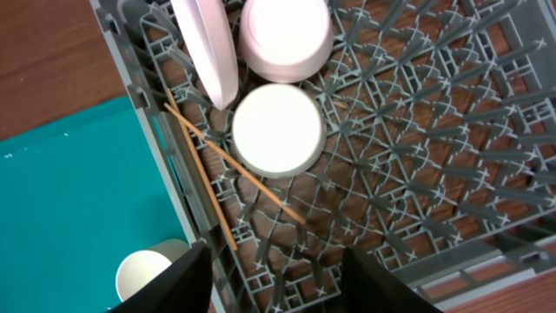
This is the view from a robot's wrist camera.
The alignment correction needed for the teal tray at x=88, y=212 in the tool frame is 28.2 cm left and 18.0 cm down.
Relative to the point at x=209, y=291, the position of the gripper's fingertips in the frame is higher.
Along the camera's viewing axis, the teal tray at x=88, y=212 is 41.8 cm out.
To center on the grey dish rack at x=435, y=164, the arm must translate right.
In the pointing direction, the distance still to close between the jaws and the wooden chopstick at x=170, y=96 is 31.1 cm.
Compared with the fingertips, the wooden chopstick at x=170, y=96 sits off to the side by 14.6 cm left.
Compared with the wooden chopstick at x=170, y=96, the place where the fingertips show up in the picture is lower.
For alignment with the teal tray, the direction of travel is left.
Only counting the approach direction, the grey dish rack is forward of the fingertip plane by 26.1 cm.
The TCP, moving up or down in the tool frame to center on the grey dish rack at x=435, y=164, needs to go 9.4 cm down.
